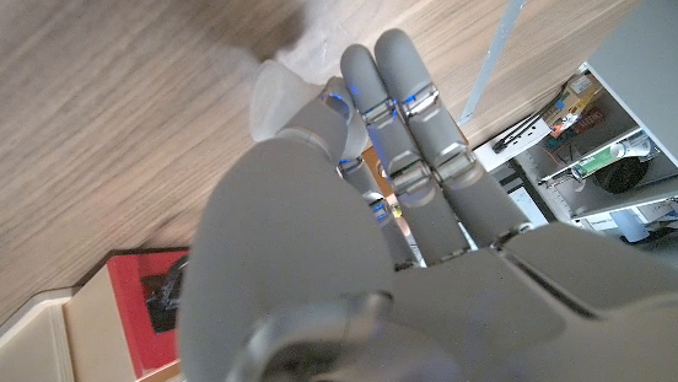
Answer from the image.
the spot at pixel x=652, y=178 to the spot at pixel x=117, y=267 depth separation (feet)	4.8
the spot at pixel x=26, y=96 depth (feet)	0.3
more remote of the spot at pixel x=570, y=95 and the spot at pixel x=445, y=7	spot at pixel x=570, y=95
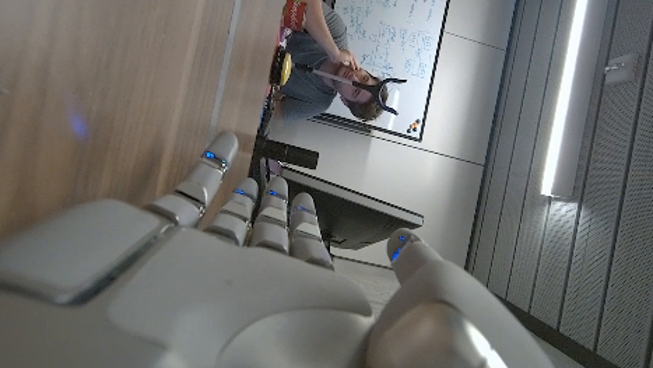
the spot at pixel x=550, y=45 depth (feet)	6.6
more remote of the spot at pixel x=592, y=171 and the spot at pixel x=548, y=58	spot at pixel x=548, y=58
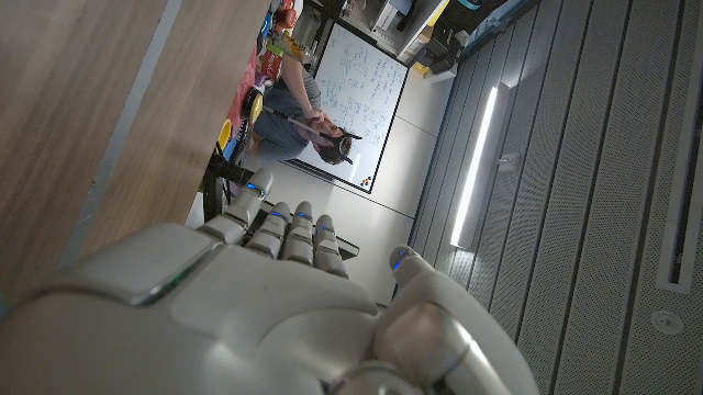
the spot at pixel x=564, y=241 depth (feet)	4.2
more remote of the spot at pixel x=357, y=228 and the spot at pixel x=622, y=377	spot at pixel x=357, y=228
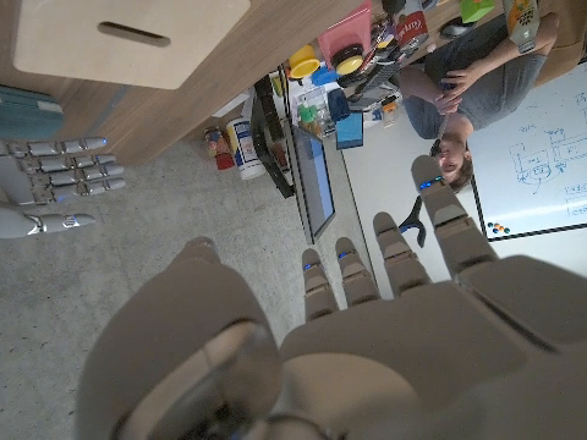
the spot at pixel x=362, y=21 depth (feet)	2.0
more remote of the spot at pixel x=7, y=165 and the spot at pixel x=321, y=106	spot at pixel x=321, y=106
